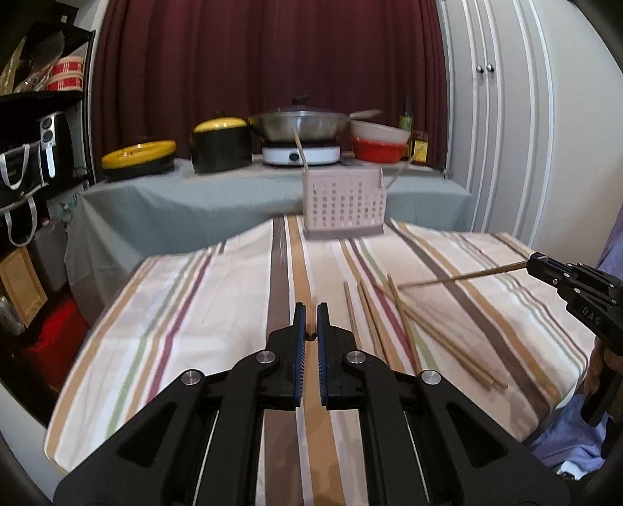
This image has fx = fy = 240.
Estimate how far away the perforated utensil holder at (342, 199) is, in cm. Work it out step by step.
True size: about 15.5 cm
Edges: (343, 167), (346, 238)
Size in pixels = sqrt((346 - 343)^2 + (238 - 167)^2) = 71 px
Depth = focal length * true size / size in pixels = 240 * 15.5 / 71 = 52.4 cm
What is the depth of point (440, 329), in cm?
28.1
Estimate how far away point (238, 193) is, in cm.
61.5
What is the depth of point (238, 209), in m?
0.603
